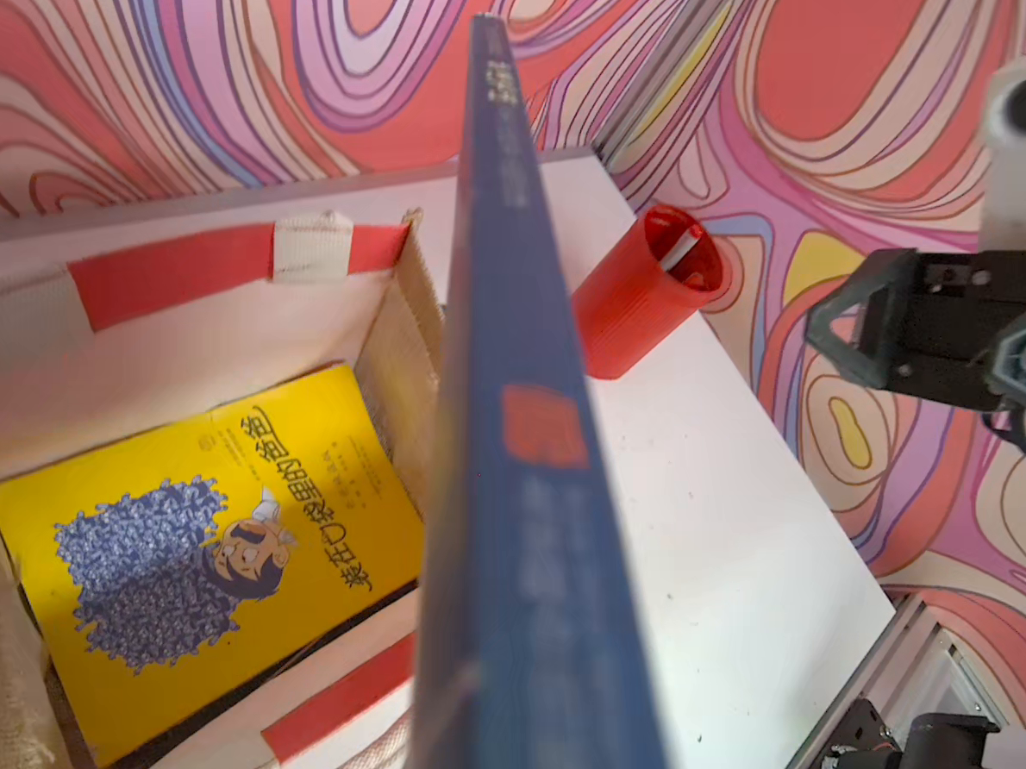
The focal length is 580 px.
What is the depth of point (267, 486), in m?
0.359
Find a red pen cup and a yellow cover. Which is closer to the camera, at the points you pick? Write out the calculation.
Red pen cup: pixel (634, 300), depth ~ 58.2 cm
Yellow cover: pixel (197, 544), depth ~ 33.3 cm
Depths: 33.3 < 58.2
Answer: yellow cover
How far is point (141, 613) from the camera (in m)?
0.310
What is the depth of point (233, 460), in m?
0.355
